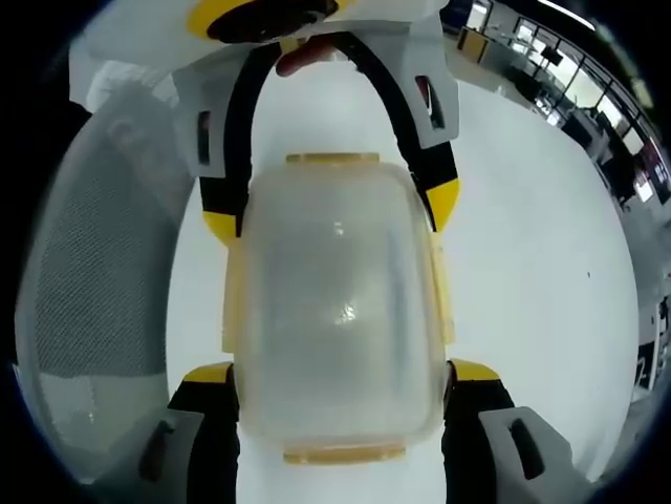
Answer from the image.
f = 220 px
Q: Which object lies further away from the lens, the point at (489, 298) or the point at (496, 104)?
A: The point at (496, 104).
Q: How far away does the point at (181, 351) sit from the point where this was shot?
A: 16 centimeters.
Q: depth from camera for the point at (500, 317)
A: 17 centimeters.
